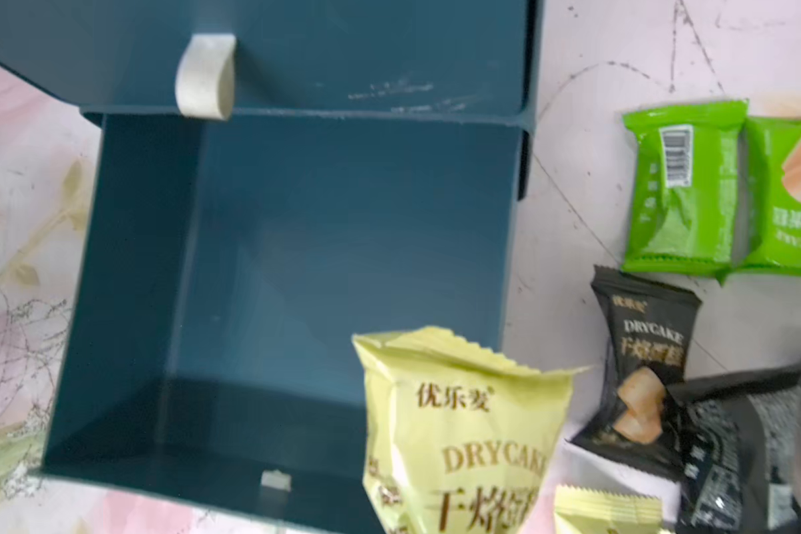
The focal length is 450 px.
Tell me how far into the scene the packet at (x=688, y=136) sits, measured from the camera. (in centimeters) Number only. -> 20.4
The packet at (x=688, y=136) length? (in centimeters) Number only. -> 7.5
